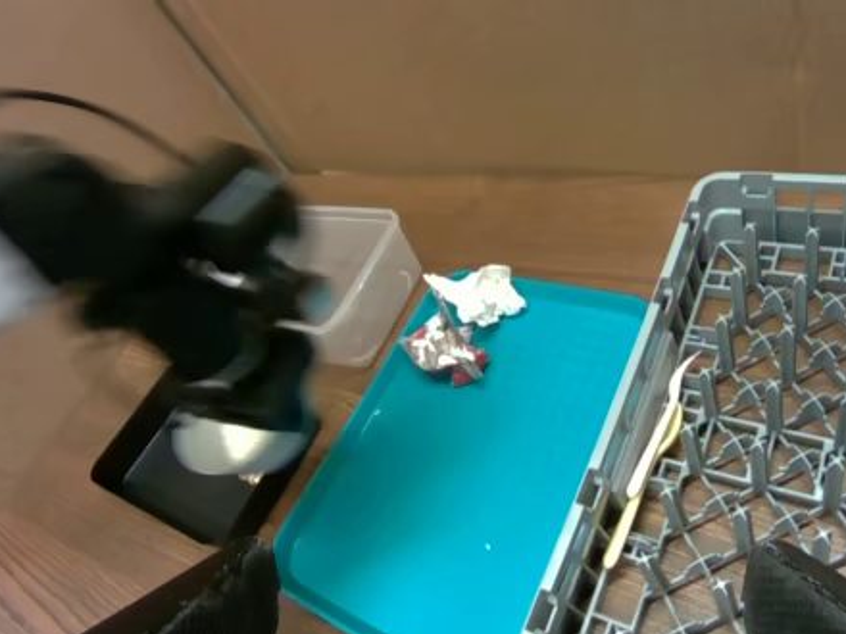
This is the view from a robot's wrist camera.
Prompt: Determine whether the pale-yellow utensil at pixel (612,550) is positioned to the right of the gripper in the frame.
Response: Yes

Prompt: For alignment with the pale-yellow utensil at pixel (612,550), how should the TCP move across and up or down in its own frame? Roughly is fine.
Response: 8 centimeters to the right, then 29 centimeters down

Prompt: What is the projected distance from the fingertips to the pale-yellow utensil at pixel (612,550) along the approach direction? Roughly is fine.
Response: Around 31 centimeters

